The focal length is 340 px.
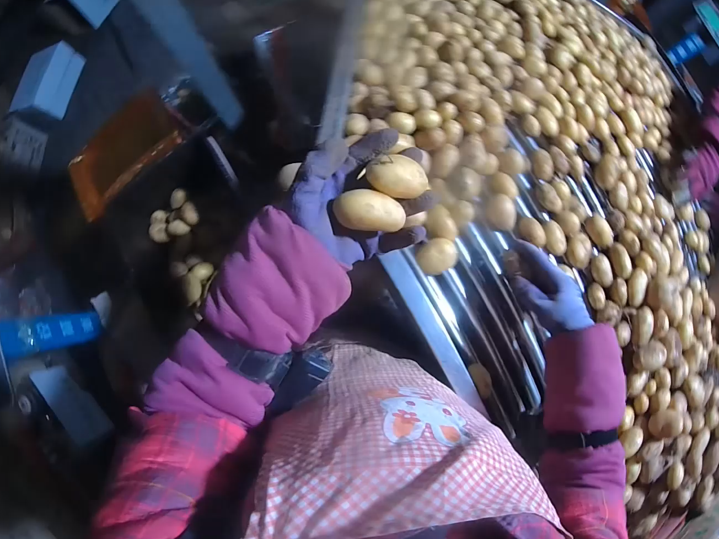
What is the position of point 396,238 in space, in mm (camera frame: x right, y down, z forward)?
(33, -27, 298)

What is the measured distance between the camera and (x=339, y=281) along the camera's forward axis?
11.07 inches

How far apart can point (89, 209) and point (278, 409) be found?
0.65m

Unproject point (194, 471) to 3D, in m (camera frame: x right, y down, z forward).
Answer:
(-0.106, 0.133, 0.175)

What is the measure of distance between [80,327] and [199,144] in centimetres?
48.1

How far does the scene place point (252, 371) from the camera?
0.885 ft

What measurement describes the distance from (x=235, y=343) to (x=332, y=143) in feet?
0.59

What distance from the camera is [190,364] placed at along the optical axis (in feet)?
0.81

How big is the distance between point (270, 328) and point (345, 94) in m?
0.34

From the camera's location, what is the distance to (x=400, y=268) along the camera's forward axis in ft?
1.29

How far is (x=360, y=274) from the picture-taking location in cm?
53.9

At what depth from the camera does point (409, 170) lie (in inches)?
10.43

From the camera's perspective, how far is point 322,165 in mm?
247

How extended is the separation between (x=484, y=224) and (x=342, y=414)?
0.34 meters

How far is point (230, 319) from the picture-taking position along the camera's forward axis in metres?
0.25

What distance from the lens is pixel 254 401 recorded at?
263 mm

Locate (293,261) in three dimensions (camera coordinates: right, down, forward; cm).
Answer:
(-5.0, -0.6, 25.5)
